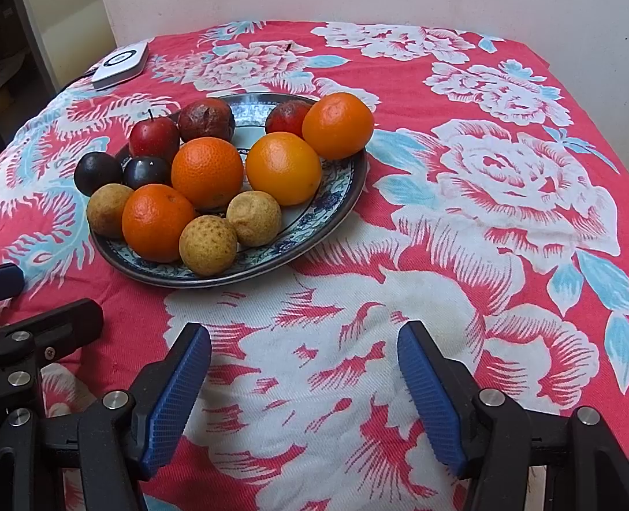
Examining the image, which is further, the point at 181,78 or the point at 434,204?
the point at 181,78

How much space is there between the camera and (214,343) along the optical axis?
129mm

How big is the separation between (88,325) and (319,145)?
0.129 meters

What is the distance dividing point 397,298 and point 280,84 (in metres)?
0.200

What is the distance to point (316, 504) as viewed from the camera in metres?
0.093

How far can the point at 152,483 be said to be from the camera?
9.5 centimetres

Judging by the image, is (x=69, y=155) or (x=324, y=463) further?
(x=69, y=155)

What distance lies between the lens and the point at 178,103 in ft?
0.822

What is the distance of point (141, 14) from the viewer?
13.93 inches

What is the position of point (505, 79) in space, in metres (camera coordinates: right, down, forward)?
(0.177, -0.158, 0.262)

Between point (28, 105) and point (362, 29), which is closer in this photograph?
point (362, 29)

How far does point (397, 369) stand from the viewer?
119 mm

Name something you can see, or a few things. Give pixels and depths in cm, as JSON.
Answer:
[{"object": "blue patterned plate", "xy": [334, 218], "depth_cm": 14.4}]

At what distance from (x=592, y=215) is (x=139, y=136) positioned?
25.8 centimetres

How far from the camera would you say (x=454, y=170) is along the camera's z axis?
0.181m

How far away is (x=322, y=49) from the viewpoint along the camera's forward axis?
30.4 cm

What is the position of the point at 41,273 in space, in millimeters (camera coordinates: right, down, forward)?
(-149, 12, 153)

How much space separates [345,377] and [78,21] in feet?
5.587
